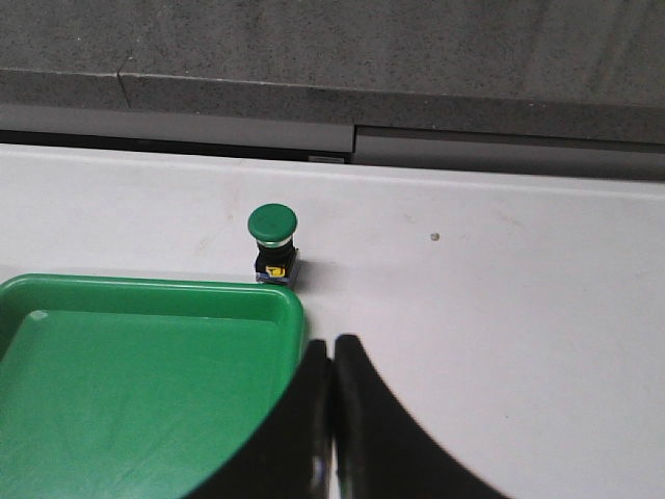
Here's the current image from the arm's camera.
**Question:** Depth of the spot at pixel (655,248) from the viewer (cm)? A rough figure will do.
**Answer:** 47 centimetres

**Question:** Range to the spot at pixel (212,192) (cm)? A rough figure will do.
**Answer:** 52 centimetres

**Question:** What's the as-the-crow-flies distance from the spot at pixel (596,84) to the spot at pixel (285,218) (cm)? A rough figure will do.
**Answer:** 32 centimetres

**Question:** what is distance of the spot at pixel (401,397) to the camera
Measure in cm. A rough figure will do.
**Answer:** 38 centimetres

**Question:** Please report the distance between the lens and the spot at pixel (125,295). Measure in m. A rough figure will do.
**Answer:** 0.41 metres

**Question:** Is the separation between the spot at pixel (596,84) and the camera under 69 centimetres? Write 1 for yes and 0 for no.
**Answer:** 1

